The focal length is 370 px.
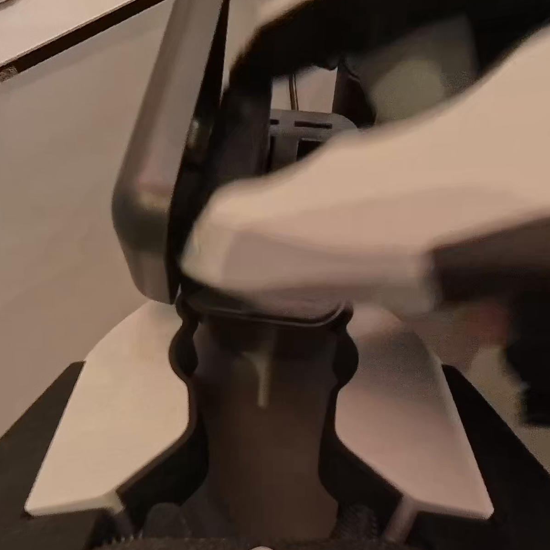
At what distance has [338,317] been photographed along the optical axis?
0.378 feet

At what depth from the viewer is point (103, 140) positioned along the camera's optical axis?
0.639 ft

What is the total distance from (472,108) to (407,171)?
0.011 m

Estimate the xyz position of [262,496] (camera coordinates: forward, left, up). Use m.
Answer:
(0.122, 0.005, -0.079)

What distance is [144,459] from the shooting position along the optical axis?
63 millimetres

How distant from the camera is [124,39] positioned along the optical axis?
0.226 metres

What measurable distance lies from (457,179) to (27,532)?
80 mm

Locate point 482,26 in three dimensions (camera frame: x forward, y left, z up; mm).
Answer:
(89, -45, 53)

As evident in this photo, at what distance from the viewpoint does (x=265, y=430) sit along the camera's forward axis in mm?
132

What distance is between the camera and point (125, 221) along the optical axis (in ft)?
0.229

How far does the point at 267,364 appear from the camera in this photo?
0.143 m

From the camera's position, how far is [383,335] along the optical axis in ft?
0.329

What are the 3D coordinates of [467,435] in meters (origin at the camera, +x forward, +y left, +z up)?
(0.071, -0.039, -0.032)

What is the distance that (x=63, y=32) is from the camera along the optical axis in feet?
0.736

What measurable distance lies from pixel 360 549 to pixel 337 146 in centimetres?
6.1
